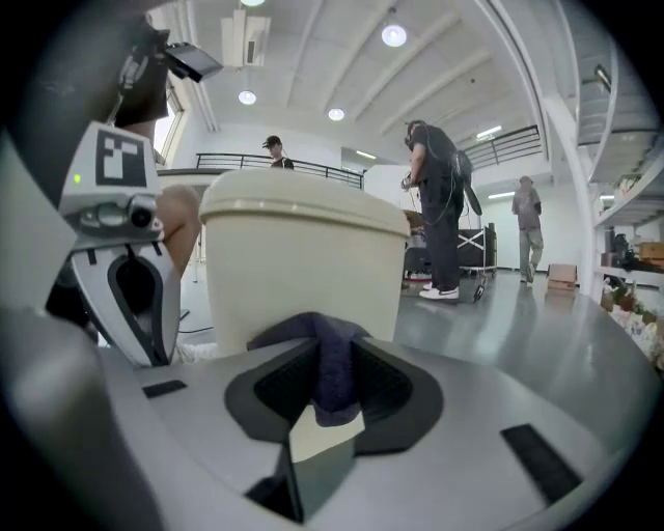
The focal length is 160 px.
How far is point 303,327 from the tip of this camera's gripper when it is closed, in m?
0.017

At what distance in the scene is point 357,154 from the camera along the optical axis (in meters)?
5.911

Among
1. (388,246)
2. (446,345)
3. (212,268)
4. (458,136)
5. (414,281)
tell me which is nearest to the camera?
(212,268)

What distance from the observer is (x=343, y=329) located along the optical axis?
4.13 inches

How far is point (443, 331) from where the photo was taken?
0.613m

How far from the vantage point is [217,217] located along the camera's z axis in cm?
11.1

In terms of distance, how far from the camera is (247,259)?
4.64 inches

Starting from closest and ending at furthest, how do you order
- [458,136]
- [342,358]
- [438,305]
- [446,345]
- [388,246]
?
1. [342,358]
2. [388,246]
3. [446,345]
4. [438,305]
5. [458,136]

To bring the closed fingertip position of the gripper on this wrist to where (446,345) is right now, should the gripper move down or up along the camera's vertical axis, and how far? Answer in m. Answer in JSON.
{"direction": "down", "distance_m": 0.286}

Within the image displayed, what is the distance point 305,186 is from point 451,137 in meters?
8.114

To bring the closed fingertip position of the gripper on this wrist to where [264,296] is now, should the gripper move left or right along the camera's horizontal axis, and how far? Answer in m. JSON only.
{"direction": "left", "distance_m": 0.053}

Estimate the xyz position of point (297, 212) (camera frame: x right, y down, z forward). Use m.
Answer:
(-0.028, -0.038, 0.117)

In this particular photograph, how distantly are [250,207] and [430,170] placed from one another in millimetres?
1365

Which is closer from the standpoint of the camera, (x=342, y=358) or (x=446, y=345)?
(x=342, y=358)

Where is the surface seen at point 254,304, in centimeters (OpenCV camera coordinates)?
(-6.9, 3.8, 12.5)

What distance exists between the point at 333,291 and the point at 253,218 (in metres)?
0.096

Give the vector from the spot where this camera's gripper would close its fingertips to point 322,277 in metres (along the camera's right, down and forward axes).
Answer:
(-0.004, -0.038, 0.035)

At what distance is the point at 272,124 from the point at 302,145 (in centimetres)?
140.4

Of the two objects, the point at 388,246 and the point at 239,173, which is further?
the point at 388,246

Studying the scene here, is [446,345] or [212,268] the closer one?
[212,268]

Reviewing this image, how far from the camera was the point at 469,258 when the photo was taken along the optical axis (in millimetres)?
1877

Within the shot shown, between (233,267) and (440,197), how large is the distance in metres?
1.317

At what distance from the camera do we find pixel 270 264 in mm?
124

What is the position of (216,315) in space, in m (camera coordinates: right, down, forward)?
(-0.121, 0.057, 0.134)

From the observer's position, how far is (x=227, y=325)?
0.129 meters

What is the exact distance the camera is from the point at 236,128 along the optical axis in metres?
3.988

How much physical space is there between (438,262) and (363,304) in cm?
116.0
